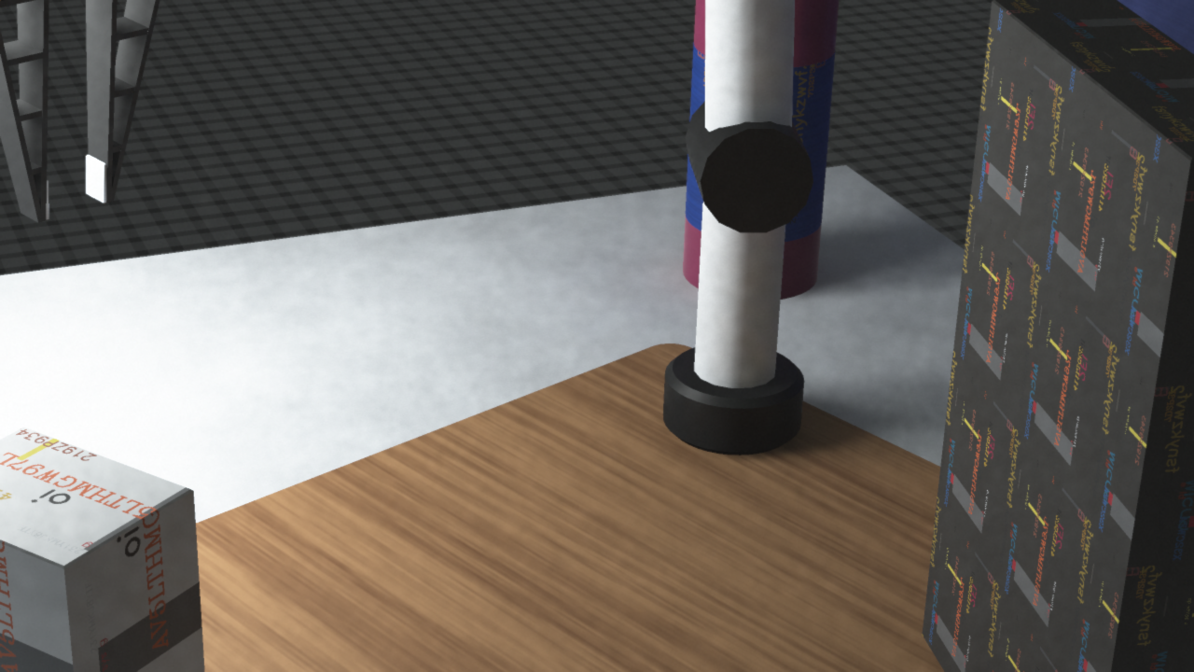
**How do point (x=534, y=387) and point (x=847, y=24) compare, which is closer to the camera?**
Point (x=534, y=387)

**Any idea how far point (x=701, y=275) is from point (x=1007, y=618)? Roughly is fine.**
About 32 cm

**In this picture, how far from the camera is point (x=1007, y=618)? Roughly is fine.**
About 92 cm

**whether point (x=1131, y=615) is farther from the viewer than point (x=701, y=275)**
No

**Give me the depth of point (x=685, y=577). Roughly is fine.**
About 107 cm

